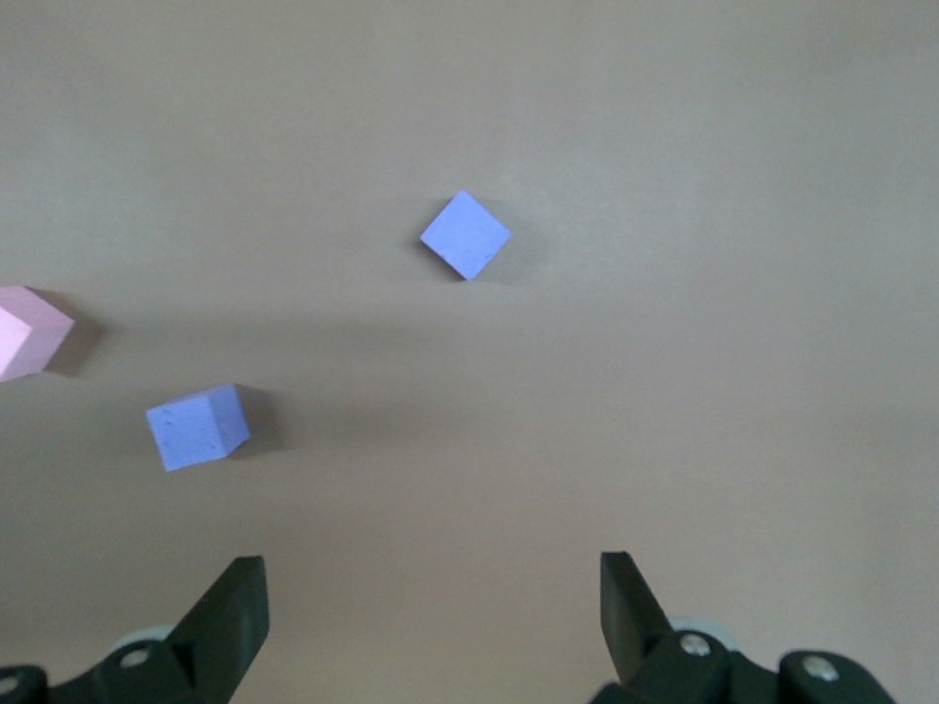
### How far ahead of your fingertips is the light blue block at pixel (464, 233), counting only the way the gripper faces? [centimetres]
about 36.8 cm

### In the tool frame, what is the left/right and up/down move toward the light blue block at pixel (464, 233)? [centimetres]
right 0.6 cm; up 12.7 cm

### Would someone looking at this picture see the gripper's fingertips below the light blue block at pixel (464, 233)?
yes

